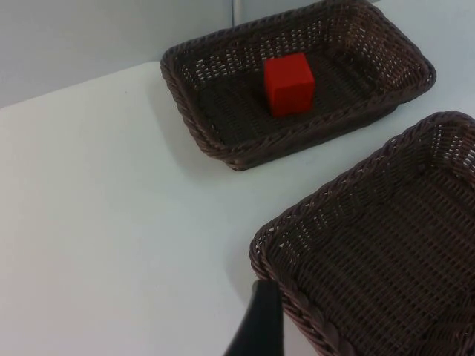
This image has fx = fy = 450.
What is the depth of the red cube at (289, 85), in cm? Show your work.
True size ≈ 6.8 cm
Edge pixels: (284, 56), (295, 112)
Size in pixels = √((295 − 284)² + (112 − 56)²) = 57 px
Distance from the camera = focal length × true size / size in pixels = 450 × 6.8 / 57 = 53.7 cm
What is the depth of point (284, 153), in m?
0.537
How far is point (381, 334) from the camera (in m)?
0.420
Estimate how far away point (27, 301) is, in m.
0.462
